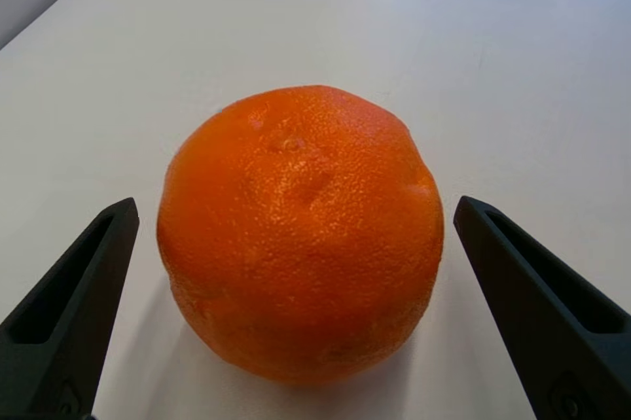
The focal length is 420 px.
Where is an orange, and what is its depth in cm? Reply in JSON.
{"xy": [300, 224], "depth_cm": 8.1}
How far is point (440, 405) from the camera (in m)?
0.13
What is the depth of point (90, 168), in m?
0.19
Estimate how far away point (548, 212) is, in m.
0.16
